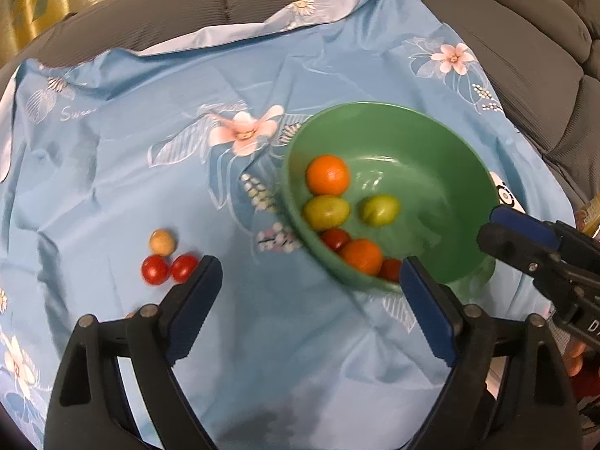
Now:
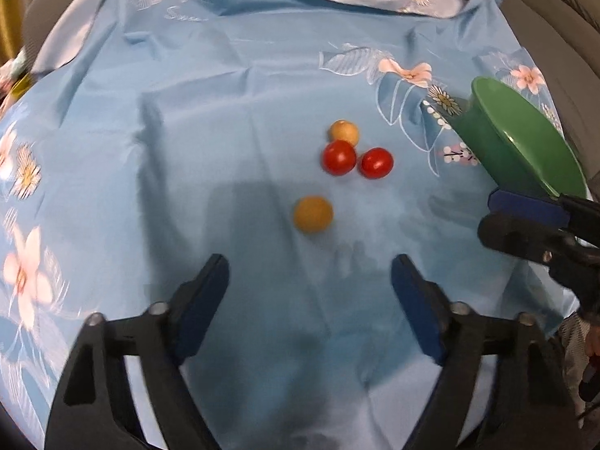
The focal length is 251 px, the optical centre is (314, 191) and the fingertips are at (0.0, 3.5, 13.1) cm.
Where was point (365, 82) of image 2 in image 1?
[198, 163]
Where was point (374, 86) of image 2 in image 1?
[205, 165]
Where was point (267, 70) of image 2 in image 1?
[107, 187]
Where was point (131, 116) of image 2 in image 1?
[36, 256]
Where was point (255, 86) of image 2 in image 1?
[105, 202]
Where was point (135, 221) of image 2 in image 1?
[50, 338]
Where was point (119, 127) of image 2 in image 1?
[31, 265]
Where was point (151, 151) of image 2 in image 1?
[49, 285]
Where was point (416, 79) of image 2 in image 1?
[251, 139]
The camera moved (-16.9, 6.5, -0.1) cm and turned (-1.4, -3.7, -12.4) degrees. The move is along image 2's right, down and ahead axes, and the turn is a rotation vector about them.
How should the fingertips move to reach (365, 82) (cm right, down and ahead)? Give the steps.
Same point in image 1: (198, 163)
Lens distortion: too large to triangulate
Estimated depth: about 27.8 cm
Right of the camera: about 6.2 cm
Down from the camera: about -13.2 cm
Offset = (right, down, depth) - fingertips = (6.2, -13.2, 27.8) - (0.0, 3.5, 13.1) = (6.2, -16.7, 14.7) cm
Between the fingers? no
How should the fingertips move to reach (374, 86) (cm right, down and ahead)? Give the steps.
Same point in image 1: (205, 165)
Lens distortion: too large to triangulate
Estimated depth: about 27.5 cm
Right of the camera: about 7.2 cm
Down from the camera: about -12.6 cm
Offset = (right, down, depth) - fingertips = (7.2, -12.6, 27.5) - (0.0, 3.5, 13.1) = (7.2, -16.1, 14.4) cm
Between the fingers? no
